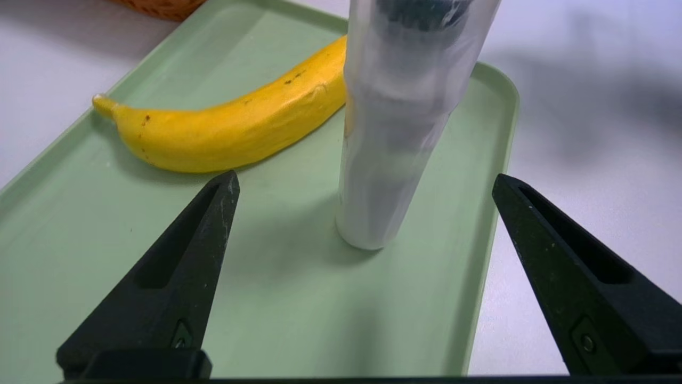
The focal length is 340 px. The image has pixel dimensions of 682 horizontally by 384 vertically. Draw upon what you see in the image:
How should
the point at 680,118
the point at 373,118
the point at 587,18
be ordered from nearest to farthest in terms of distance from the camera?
the point at 373,118 → the point at 680,118 → the point at 587,18

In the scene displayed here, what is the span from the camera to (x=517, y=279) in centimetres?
20.1

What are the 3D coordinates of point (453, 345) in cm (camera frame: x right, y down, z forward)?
(5.9, 7.9, 17.8)

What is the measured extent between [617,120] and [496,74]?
102mm

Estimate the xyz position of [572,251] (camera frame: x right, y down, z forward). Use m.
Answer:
(0.057, 0.014, 0.084)

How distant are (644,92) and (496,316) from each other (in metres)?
0.25

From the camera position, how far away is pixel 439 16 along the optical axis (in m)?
0.08

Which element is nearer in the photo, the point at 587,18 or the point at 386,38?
the point at 386,38

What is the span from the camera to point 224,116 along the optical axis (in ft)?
0.65

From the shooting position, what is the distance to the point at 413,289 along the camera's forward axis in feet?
0.63

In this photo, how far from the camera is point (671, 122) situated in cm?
27.3

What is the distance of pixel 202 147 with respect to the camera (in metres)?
0.20

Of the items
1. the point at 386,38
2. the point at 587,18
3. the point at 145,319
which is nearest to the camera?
the point at 145,319

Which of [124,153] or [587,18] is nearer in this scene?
[124,153]

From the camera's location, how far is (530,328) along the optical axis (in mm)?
188

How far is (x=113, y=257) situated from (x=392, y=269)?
0.518 ft

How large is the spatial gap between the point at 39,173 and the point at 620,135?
0.41 m

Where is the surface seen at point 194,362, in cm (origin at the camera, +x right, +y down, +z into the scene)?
(-2.5, 2.9, 6.0)

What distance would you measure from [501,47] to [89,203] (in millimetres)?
344

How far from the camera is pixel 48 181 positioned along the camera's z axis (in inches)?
8.32

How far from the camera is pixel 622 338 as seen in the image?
2.63 inches

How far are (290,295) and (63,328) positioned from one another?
0.12 metres
